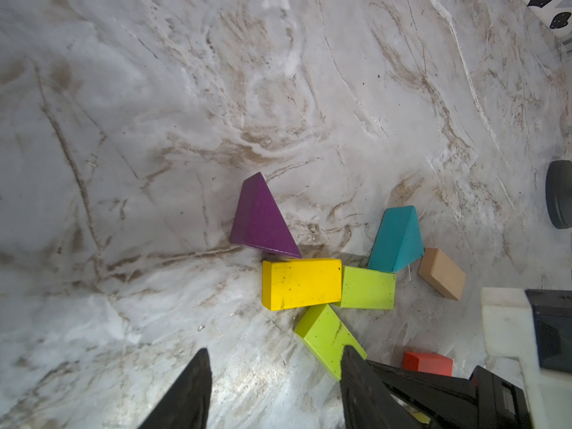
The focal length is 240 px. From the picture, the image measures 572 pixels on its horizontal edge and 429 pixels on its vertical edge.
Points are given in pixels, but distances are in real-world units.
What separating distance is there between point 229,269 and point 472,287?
308 millimetres

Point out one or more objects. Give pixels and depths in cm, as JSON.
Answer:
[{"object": "yellow brick", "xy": [301, 284], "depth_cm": 16.7}]

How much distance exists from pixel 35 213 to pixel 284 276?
0.445 ft

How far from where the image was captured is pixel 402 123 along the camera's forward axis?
253 mm

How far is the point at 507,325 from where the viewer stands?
12.7 cm

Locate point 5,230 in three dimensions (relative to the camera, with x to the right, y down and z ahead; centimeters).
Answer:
(-13.1, 0.7, 10.7)

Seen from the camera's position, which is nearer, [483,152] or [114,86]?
[114,86]

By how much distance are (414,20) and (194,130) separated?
0.881 ft

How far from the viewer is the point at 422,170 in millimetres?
265

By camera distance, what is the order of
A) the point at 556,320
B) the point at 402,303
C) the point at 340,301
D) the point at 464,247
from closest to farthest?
the point at 556,320, the point at 340,301, the point at 402,303, the point at 464,247

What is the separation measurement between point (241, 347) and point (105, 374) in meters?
0.076

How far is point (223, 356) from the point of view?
0.153 m

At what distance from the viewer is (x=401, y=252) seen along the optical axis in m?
0.200

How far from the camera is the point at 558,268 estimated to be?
0.444 metres

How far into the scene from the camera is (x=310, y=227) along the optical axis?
19.1 centimetres

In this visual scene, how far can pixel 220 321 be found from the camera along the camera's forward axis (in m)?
0.153

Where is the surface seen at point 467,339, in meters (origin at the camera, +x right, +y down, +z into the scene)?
(0.216, 0.140, 0.294)

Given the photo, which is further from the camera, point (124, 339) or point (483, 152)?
point (483, 152)
